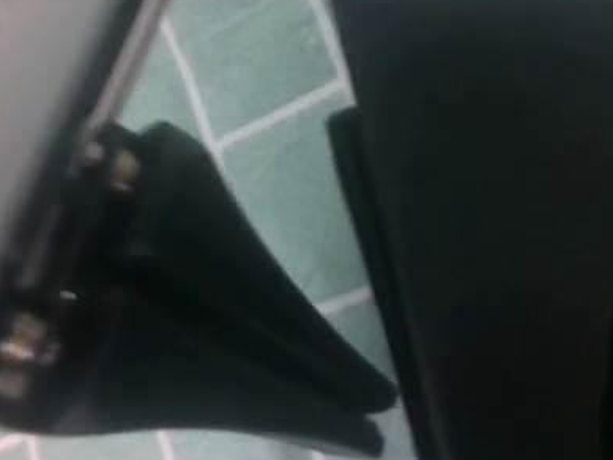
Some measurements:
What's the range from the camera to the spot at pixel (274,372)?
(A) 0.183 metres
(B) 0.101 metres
A
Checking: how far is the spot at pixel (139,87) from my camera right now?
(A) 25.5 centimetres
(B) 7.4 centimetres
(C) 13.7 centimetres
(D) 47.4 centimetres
A
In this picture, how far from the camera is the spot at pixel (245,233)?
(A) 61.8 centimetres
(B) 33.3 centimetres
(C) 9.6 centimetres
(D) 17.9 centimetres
D
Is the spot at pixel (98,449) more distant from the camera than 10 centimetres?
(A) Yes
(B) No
A
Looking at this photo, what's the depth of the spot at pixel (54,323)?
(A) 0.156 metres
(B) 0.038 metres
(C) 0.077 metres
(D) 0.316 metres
A
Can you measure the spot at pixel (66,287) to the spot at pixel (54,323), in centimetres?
0.6 centimetres.
